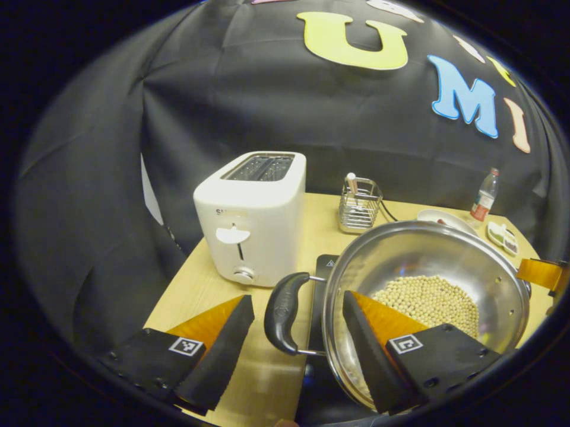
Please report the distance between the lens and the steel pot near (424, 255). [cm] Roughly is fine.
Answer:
21 cm
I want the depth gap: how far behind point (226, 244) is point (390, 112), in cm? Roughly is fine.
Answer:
18 cm
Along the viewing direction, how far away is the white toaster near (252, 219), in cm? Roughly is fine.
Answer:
21 cm
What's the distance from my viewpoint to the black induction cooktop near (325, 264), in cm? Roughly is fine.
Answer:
26 cm
